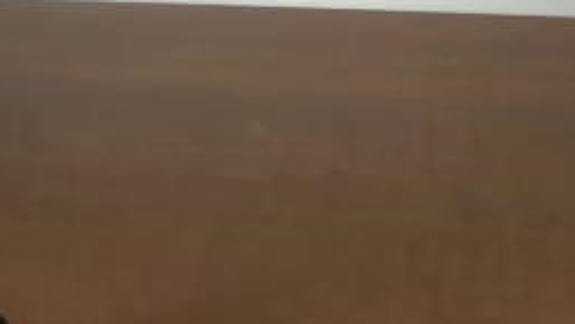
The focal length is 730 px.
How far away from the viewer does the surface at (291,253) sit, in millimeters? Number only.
376
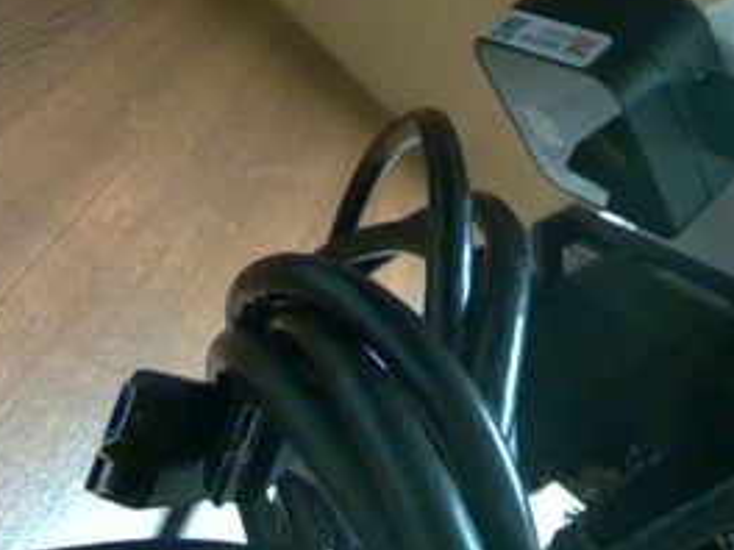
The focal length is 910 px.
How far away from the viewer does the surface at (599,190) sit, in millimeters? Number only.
164
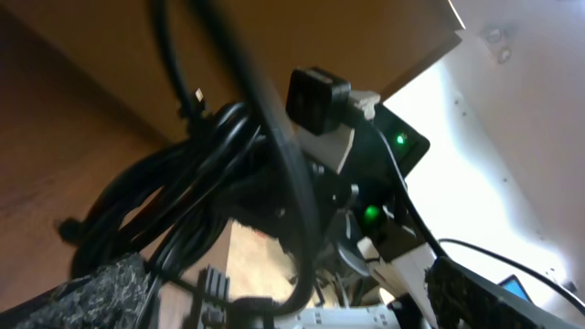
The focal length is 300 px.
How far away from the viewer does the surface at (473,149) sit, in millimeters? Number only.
2713
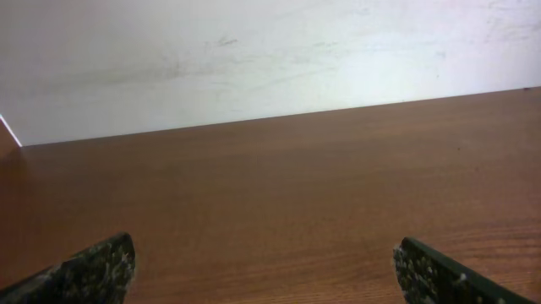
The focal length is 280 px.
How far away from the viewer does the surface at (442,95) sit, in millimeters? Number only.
623
